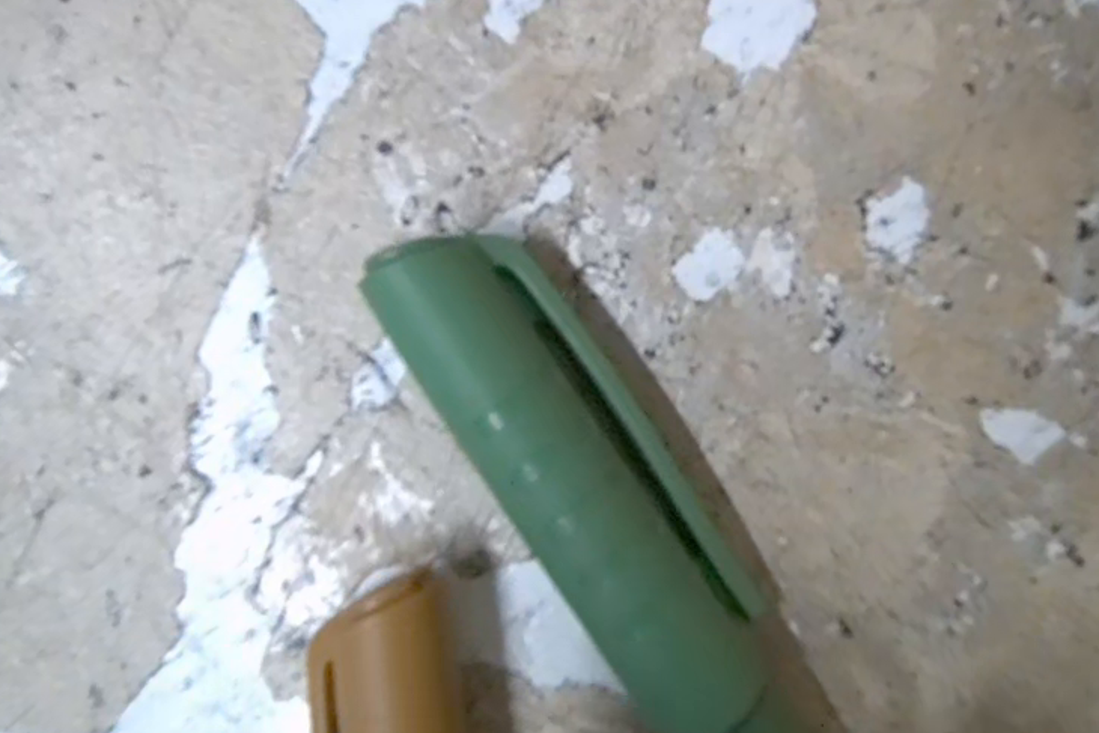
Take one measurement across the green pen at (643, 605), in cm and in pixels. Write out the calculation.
Physical size ≈ 1.7 cm
Edge pixels: (594, 638), (730, 547)
Apparent size = √((730 - 594)² + (638 - 547)²) = 164 px
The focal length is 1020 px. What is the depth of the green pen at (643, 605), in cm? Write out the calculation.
Distance = focal length × physical size / apparent size = 1020 × 1.7 / 164 = 10.6 cm
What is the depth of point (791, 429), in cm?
11.5
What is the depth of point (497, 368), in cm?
10.4
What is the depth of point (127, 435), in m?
0.115
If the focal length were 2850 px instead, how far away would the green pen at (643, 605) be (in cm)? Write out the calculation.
Distance = focal length × physical size / apparent size = 2850 × 1.7 / 164 = 29.5 cm
